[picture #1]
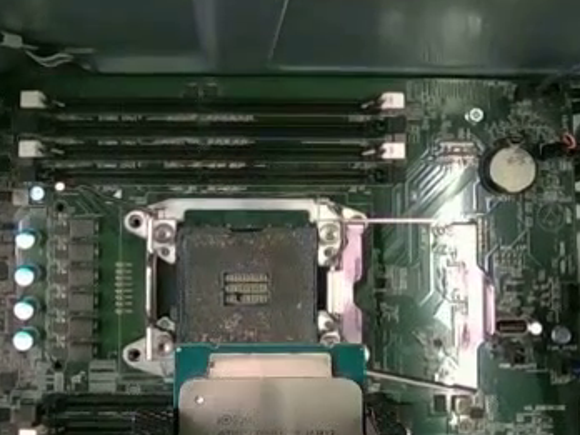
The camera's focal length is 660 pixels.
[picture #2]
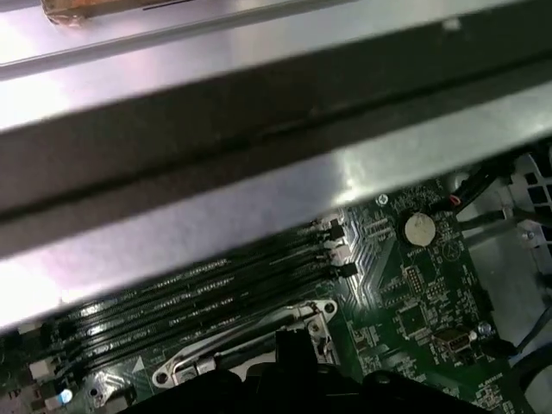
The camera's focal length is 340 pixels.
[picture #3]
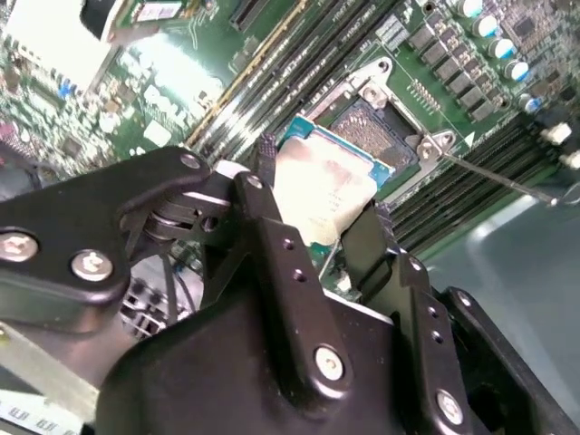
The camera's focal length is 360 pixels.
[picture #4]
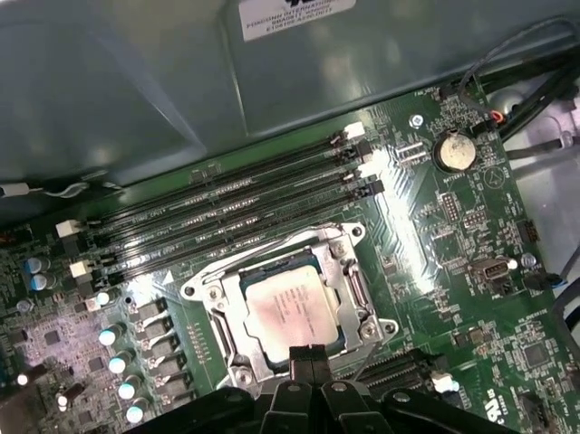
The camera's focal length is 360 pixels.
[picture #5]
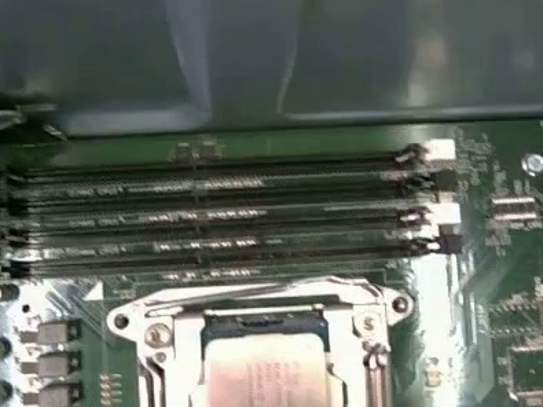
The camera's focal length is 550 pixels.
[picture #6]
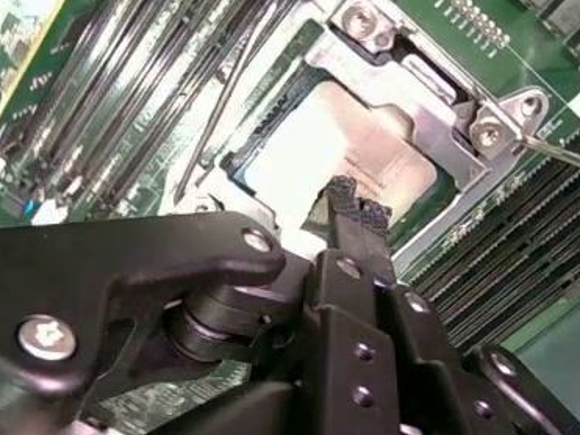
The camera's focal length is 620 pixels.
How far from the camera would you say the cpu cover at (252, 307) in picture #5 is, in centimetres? 18.0 centimetres
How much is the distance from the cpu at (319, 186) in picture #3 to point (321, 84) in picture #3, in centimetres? 7.3 centimetres
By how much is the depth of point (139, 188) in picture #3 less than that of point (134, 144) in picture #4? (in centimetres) 6.0 centimetres
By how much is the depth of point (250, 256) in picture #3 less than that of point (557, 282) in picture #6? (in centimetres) 10.7 centimetres
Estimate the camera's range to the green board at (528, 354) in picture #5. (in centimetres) 18.9 centimetres
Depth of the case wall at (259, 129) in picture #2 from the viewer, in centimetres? 3.7 centimetres
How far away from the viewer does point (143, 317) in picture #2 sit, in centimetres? 17.2 centimetres
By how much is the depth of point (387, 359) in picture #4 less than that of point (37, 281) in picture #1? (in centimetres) 7.7 centimetres
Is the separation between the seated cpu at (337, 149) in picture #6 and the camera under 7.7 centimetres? no
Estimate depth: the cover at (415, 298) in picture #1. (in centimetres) 29.1 centimetres
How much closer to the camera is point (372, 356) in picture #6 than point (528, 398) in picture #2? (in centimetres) 12.6 centimetres
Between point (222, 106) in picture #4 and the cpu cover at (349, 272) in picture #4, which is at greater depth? the cpu cover at (349, 272) in picture #4
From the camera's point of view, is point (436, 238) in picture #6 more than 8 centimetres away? yes
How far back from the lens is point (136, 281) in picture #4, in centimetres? 18.8 centimetres
